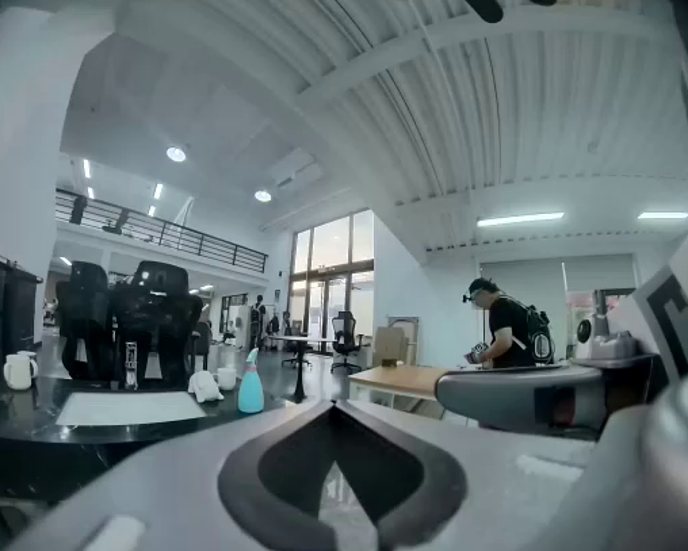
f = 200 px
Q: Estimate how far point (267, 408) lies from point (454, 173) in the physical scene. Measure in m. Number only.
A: 2.66
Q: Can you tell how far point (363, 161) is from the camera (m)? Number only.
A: 1.96
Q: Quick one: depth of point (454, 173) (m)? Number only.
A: 2.08
